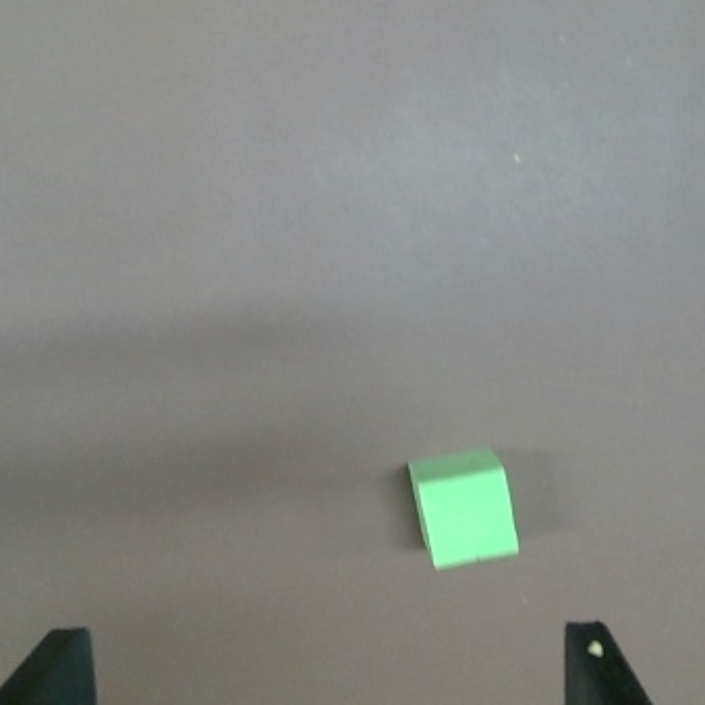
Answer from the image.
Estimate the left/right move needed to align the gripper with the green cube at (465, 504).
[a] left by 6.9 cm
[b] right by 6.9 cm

b

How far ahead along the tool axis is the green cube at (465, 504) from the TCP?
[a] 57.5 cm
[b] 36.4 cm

b

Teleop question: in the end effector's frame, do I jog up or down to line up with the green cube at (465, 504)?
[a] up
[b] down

b

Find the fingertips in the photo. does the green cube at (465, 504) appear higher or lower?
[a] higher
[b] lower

a

